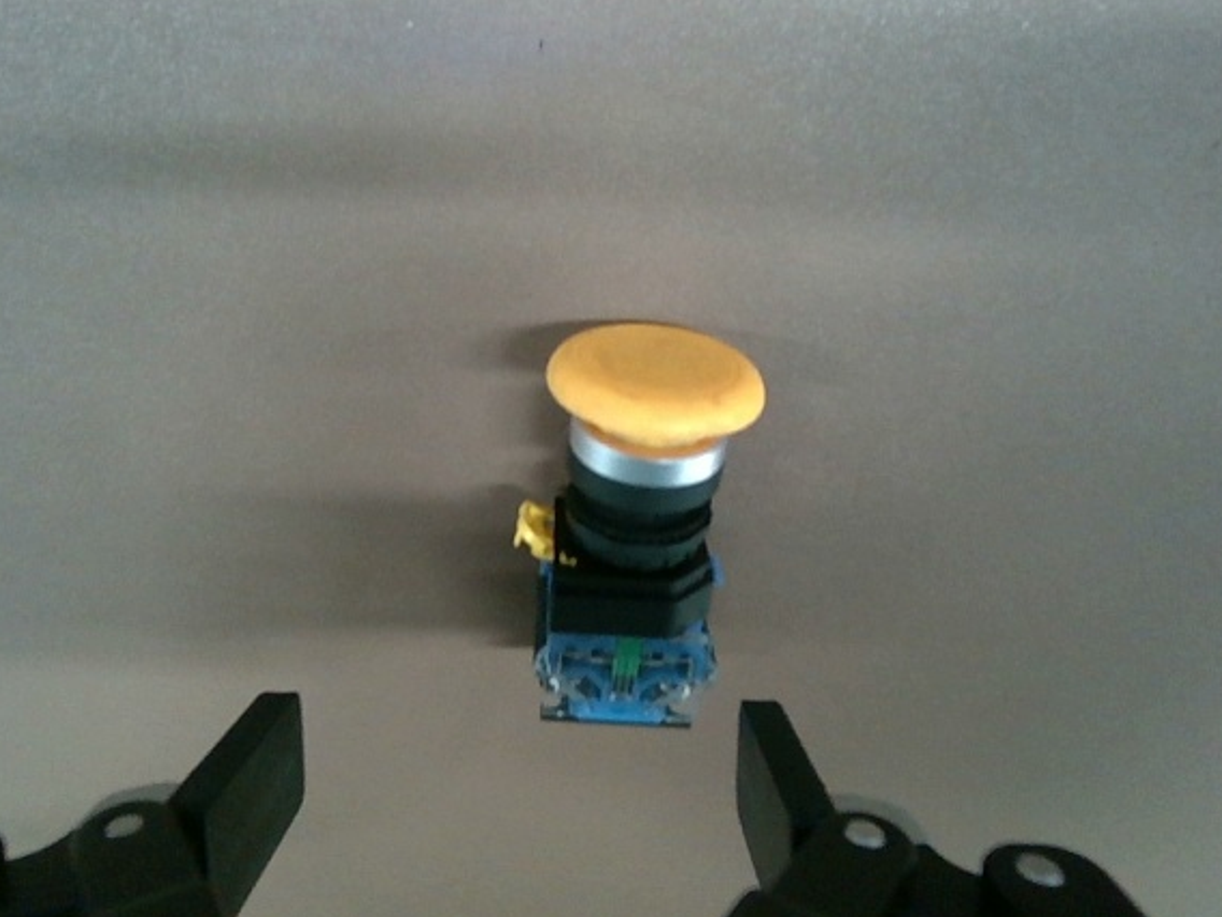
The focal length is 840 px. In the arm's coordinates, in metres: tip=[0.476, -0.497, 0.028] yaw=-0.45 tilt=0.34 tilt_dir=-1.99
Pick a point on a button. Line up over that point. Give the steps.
Button: pixel (633, 539)
Spot straight below the gripper: (526, 640)
Offset right in the image ≈ 0.023 m
Offset up in the image ≈ 0.044 m
Image right, in the arm's axes = (cos(yaw), sin(yaw)) = (cos(-0.45), sin(-0.45)) = (0.900, -0.435)
Image up, in the arm's axes = (-sin(yaw), cos(yaw)) = (0.435, 0.900)
Move = offset right · image right + offset up · image up = 0.023 · (0.900, -0.435) + 0.044 · (0.435, 0.900) = (0.040, 0.030) m
Goal = tip + move = (0.476, -0.497) + (0.040, 0.030) = (0.516, -0.467) m
Distance to move = √(0.040² + 0.030²) = 0.050 m
Lined up before the move (within 0.02 m)? 0.050 ≥ 0.02, so no
